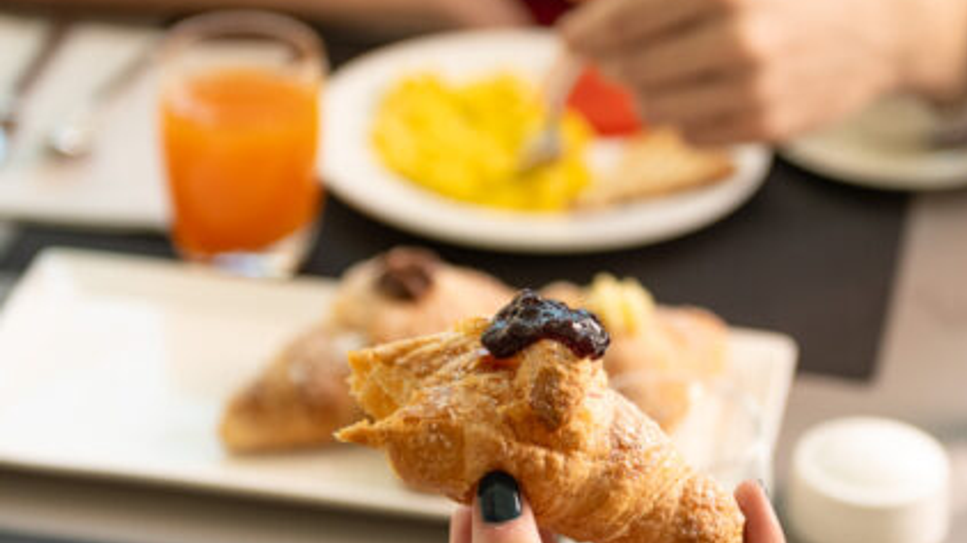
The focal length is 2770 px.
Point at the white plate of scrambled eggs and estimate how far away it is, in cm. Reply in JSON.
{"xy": [468, 145], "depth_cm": 145.1}
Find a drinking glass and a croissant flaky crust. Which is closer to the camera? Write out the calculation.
Drinking glass: at (241, 138), depth ≈ 135.2 cm
Croissant flaky crust: at (541, 447), depth ≈ 88.7 cm
Comparison: 88.7 < 135.2
Closer to the camera: croissant flaky crust
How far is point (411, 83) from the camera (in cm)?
150.4
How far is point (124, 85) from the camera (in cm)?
151.4
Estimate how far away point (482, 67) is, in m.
1.553
